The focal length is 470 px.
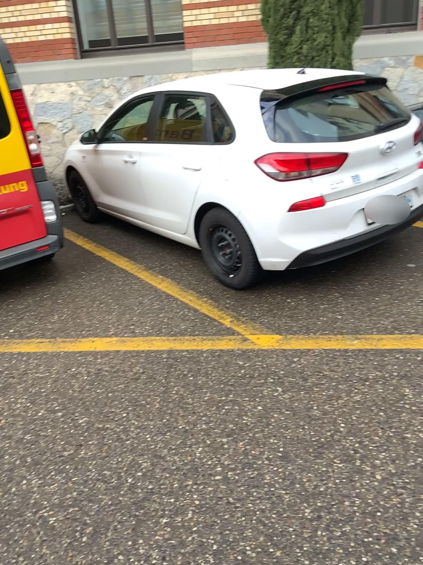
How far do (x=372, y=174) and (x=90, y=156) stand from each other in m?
2.86

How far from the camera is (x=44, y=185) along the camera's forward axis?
367cm

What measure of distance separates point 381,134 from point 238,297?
4.81ft

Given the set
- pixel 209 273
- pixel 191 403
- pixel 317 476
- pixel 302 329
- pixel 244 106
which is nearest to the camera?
pixel 317 476

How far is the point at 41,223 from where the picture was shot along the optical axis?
3.68 meters

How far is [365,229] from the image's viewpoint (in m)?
3.12

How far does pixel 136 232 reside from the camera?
4898 mm

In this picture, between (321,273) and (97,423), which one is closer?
(97,423)

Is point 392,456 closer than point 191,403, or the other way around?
point 392,456

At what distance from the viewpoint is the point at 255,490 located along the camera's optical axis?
1.84m

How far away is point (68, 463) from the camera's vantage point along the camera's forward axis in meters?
2.06

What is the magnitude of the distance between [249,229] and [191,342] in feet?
2.74

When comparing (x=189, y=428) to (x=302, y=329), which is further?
(x=302, y=329)

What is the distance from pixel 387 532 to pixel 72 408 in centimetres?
154

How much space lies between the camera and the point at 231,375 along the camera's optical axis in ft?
8.34

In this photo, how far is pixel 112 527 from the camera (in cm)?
175

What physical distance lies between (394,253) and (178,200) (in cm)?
178

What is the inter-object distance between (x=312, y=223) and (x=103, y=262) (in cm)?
207

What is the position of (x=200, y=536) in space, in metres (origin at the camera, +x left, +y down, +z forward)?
(0.04, 0.94, 1.69)

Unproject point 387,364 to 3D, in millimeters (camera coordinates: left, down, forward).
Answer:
(-938, 464, 2477)

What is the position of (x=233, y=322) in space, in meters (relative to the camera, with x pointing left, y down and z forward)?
(-0.15, 0.30, 3.05)

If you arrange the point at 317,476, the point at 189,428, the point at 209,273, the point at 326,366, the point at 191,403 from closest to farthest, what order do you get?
the point at 317,476
the point at 189,428
the point at 191,403
the point at 326,366
the point at 209,273

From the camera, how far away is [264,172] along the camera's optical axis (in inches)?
116
